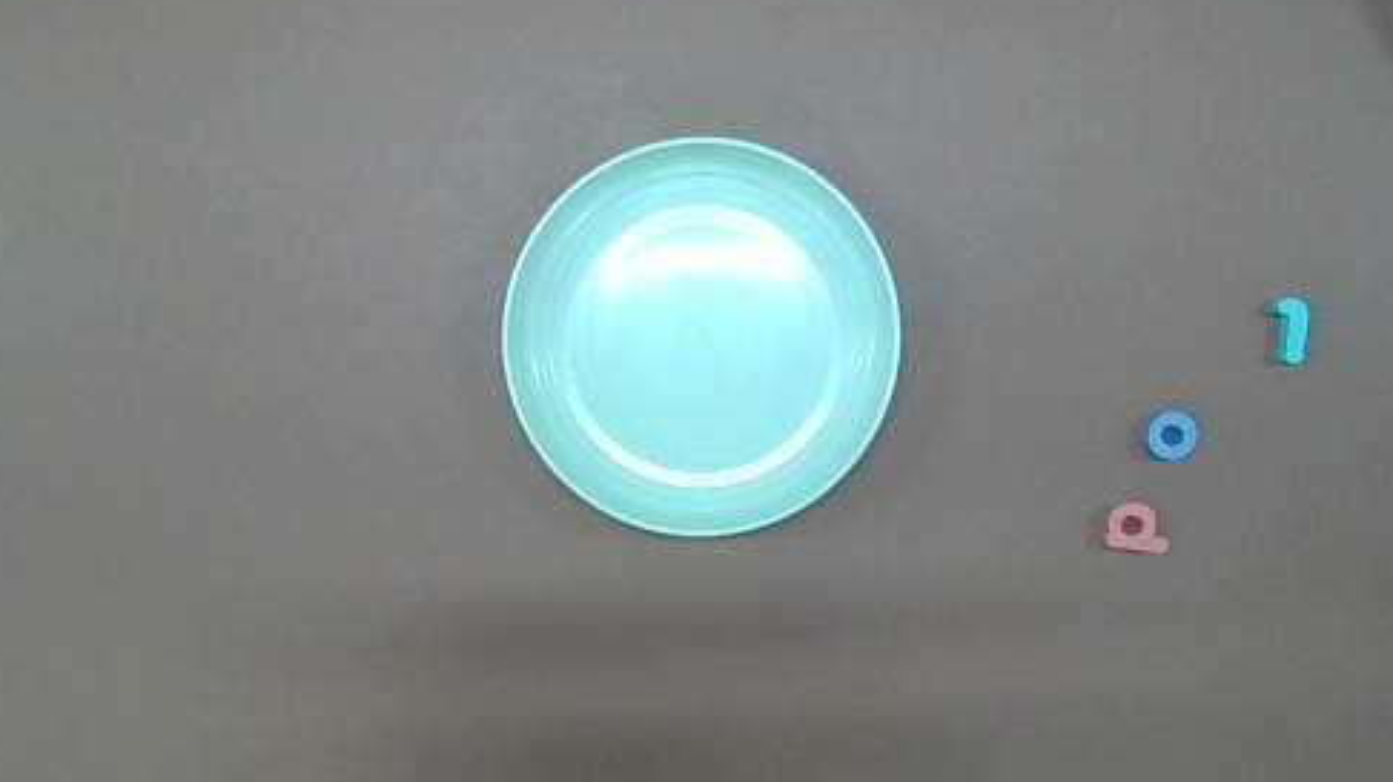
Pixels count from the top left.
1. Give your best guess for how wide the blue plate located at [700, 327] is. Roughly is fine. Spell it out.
Eight inches
